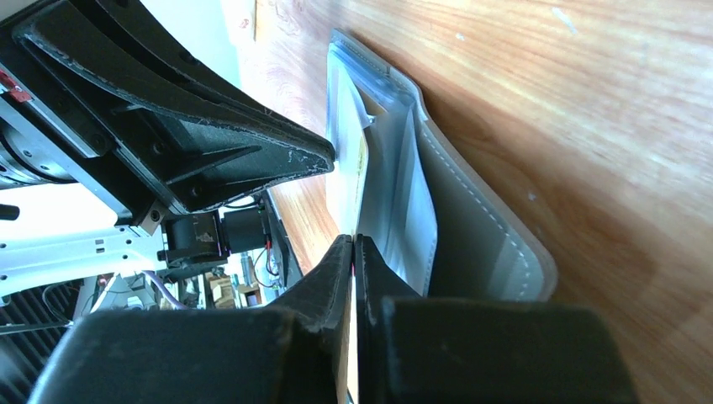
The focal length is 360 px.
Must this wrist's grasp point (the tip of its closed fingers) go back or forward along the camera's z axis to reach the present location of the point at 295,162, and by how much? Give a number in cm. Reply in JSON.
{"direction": "forward", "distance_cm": 2.5}

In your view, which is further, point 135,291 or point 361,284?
point 135,291

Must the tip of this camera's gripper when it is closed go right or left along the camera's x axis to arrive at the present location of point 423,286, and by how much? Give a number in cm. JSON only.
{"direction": "right", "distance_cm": 2.9}

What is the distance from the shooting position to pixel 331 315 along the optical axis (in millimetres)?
70

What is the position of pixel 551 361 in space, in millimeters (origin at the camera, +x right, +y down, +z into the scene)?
(17, 14, 31)

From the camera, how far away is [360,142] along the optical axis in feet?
0.444

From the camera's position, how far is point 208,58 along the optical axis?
2.160 ft

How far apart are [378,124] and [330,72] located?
0.060 m

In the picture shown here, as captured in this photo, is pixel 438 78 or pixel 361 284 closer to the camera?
pixel 361 284

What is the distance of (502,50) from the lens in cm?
9.0

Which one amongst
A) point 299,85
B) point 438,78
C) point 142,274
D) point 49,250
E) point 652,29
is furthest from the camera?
point 142,274

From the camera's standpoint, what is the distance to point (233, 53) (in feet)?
2.192

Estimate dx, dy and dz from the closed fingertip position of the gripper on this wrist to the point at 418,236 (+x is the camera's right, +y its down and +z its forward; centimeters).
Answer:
(2.8, -0.6, -2.9)

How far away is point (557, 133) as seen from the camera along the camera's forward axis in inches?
3.14

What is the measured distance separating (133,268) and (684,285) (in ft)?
1.651

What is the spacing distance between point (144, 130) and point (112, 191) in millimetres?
32

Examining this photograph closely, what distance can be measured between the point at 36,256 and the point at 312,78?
37.9 cm

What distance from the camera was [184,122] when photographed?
0.161 metres

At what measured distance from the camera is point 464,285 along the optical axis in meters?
0.107

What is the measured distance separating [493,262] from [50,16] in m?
0.165

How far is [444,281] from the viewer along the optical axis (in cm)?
11.7

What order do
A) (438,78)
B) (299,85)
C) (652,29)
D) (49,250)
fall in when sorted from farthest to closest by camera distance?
(49,250), (299,85), (438,78), (652,29)

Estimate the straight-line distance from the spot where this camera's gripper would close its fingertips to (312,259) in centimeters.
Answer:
20.3

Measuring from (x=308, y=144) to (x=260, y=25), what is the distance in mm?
276

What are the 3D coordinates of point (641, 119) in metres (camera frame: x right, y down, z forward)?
(0.051, -0.014, 0.063)

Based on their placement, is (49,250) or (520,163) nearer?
(520,163)

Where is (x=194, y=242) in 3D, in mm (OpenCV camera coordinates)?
(-203, 55, 461)
